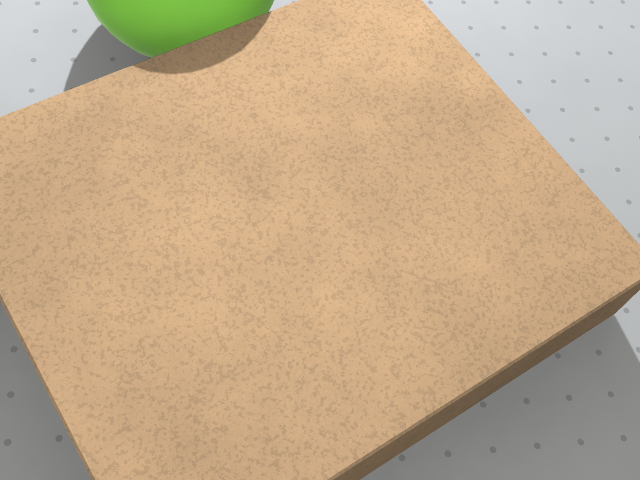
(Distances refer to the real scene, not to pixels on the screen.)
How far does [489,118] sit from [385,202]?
2.11 inches

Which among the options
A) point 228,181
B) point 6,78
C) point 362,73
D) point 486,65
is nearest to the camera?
point 228,181

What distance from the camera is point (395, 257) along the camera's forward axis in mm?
256

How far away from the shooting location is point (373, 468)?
25.4 cm

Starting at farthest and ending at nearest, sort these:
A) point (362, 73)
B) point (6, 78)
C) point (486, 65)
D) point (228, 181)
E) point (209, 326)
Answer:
point (486, 65) > point (6, 78) > point (362, 73) > point (228, 181) > point (209, 326)

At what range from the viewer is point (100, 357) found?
23.0cm

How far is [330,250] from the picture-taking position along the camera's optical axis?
254 mm

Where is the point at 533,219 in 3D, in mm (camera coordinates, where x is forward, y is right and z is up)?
(268, 70, 7)

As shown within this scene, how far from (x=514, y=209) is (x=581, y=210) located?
0.023m

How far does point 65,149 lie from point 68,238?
0.033 metres

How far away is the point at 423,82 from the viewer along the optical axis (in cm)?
29.2

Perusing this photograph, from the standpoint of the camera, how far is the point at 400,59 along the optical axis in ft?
0.971

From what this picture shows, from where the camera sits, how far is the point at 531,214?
269 mm

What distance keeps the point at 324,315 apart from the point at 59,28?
0.580 ft

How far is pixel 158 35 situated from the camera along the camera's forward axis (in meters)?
0.292

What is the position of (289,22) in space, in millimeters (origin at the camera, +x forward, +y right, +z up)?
(299, -11, 79)

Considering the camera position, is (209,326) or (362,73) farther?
(362,73)

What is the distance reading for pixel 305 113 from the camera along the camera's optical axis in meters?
0.279

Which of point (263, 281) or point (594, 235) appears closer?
point (263, 281)

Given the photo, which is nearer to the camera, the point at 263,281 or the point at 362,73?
the point at 263,281

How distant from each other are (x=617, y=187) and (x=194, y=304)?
0.181 metres

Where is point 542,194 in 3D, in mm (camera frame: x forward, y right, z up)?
(274, 74, 15)

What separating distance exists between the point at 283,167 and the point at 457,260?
64mm
